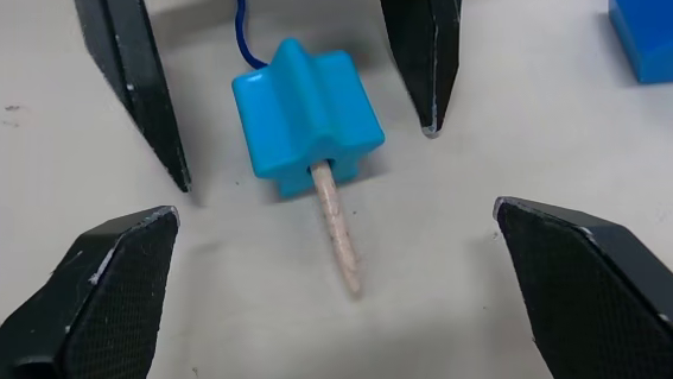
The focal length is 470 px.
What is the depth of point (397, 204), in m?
0.12
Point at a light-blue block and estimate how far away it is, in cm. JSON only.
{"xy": [305, 109], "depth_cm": 10.7}
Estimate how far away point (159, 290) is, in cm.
9.1
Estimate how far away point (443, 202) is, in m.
0.12
